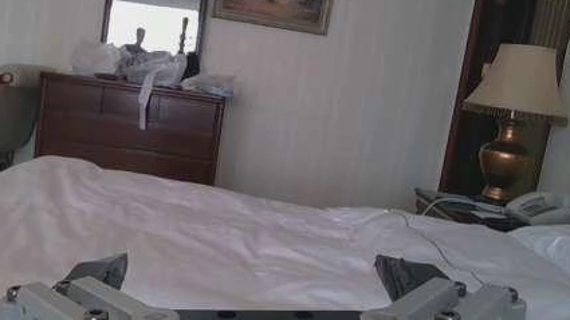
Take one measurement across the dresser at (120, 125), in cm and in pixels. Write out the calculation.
Actual size ≈ 115.2 cm
Edge pixels: (39, 114), (219, 140)
Size in pixels = √((219 − 39)² + (140 − 114)²) = 182 px
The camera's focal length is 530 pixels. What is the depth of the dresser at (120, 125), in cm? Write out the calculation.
Depth = focal length × actual size ÷ size in pixels = 530 × 115.2 ÷ 182 = 335.5 cm
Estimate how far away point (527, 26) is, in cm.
340.3
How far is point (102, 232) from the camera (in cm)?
116.6
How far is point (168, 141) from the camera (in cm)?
330.2
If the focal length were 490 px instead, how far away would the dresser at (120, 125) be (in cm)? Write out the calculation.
Depth = focal length × actual size ÷ size in pixels = 490 × 115.2 ÷ 182 = 310.2 cm
